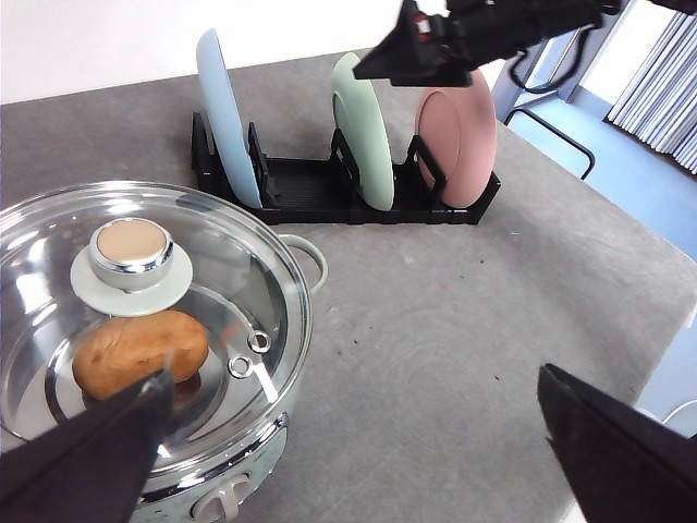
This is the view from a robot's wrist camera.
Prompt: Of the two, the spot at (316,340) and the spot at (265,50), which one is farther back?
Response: The spot at (265,50)

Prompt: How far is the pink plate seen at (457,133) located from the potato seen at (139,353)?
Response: Around 17.5 inches

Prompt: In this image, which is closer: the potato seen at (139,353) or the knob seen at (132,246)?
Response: The knob

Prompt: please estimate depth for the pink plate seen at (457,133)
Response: Around 24.4 inches

